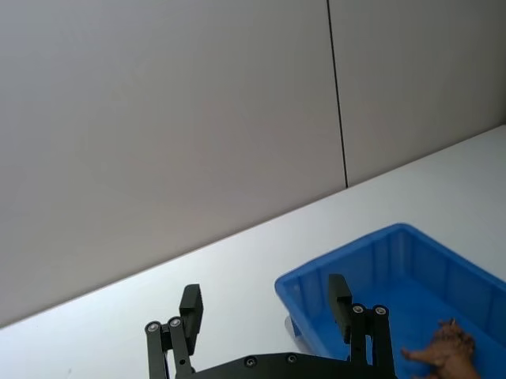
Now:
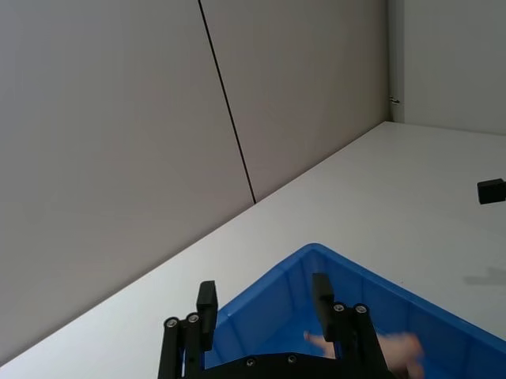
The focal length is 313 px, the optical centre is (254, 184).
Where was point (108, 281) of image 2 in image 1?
[213, 230]
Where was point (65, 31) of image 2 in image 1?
[215, 19]
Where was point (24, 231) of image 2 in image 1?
[162, 176]
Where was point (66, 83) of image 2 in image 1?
[209, 61]
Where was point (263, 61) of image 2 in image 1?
[377, 53]
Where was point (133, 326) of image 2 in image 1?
[230, 268]
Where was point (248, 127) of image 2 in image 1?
[353, 115]
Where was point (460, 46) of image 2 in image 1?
out of view
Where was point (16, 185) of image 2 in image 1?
[164, 138]
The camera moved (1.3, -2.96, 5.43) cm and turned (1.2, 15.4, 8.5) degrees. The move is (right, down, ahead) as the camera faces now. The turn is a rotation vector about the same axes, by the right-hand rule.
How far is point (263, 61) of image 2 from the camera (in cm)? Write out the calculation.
In image 1: (377, 53)
Lens distortion: small
Without the rotation = (377, 53) rotated by (-1.2, -15.4, -8.5) degrees = (268, 58)
Disparity in x = 268 - 263 = 5 px, too small to triangulate
Estimated depth ~ 51.8 cm
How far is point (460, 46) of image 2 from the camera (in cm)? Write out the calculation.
In image 1: out of view, so can't triangulate
Estimated depth ~ 59.1 cm
